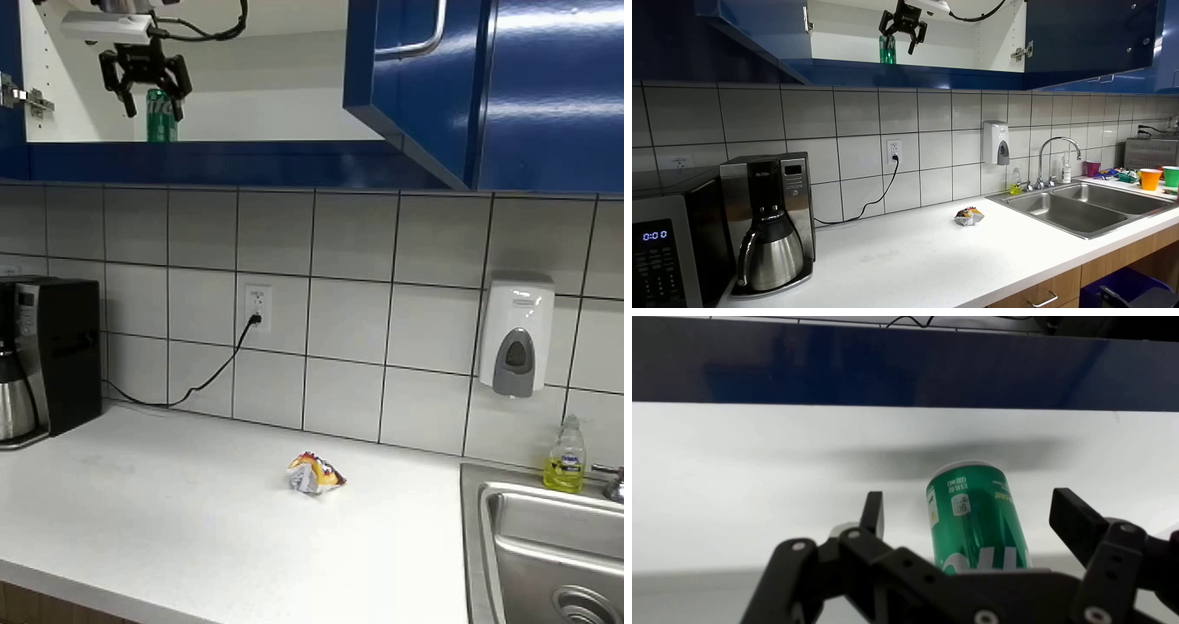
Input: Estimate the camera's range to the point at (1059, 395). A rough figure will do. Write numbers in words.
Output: Nineteen centimetres.
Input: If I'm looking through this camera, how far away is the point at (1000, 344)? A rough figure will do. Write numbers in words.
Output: Twenty-two centimetres.
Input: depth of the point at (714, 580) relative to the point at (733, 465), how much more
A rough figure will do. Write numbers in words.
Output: Sixteen centimetres.
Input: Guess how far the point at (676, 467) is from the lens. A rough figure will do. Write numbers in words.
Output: Nineteen centimetres.
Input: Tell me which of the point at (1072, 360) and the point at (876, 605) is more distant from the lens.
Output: The point at (1072, 360).
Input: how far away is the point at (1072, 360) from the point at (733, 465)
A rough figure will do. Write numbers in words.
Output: Twenty-three centimetres.
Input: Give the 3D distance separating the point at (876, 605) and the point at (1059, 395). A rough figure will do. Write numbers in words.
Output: Sixteen centimetres.
